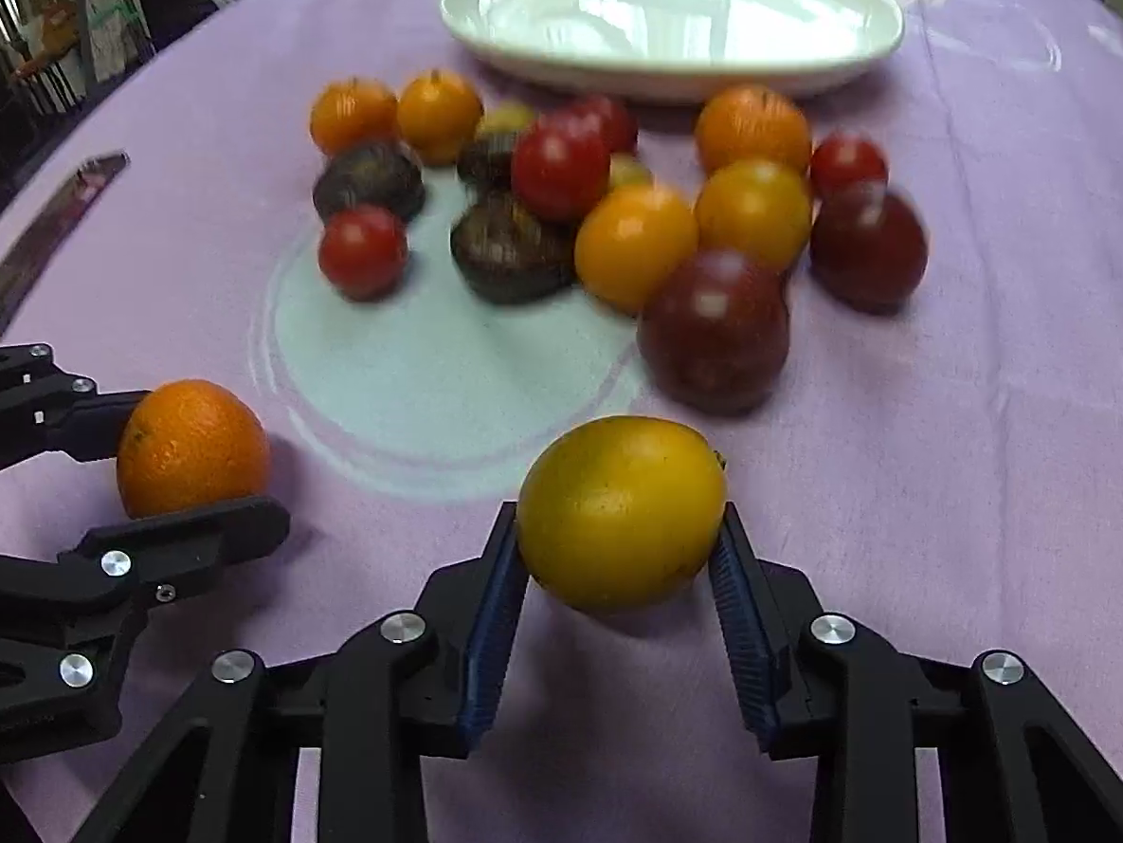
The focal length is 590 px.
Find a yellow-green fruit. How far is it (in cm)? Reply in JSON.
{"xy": [619, 505], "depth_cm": 10.0}
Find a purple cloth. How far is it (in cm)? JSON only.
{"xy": [1082, 463], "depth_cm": 14.0}
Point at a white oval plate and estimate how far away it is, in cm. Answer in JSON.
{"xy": [645, 13], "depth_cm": 30.0}
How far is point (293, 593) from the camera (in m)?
0.132
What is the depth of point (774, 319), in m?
0.139
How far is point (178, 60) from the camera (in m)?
0.357
